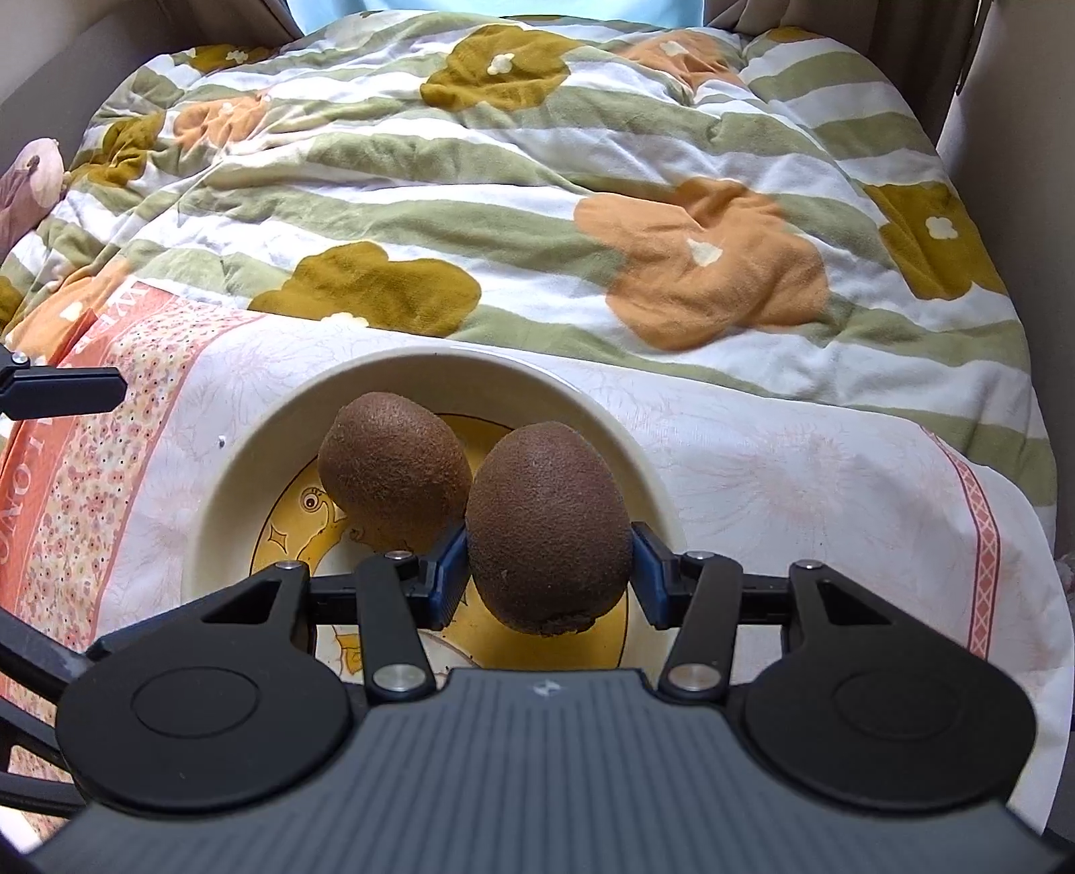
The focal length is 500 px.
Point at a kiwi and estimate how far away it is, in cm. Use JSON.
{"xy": [546, 514], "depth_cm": 12.0}
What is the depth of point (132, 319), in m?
0.29
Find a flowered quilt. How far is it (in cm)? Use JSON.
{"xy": [707, 204], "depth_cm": 53.6}
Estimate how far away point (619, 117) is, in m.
0.56
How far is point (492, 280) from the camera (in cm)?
49.7
